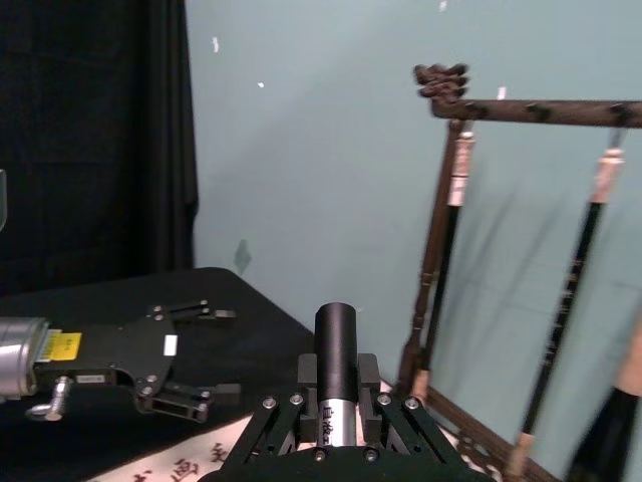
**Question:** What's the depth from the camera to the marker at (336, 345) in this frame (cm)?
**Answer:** About 16.4 cm.

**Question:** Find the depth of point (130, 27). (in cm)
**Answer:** About 84.3 cm.

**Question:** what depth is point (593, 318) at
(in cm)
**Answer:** About 33.3 cm.

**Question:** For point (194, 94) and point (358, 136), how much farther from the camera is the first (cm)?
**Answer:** About 38.7 cm.

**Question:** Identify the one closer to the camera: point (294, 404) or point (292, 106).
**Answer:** Point (294, 404).

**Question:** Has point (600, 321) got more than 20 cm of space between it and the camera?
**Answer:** Yes.

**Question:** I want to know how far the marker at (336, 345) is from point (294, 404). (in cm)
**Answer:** About 3.1 cm.

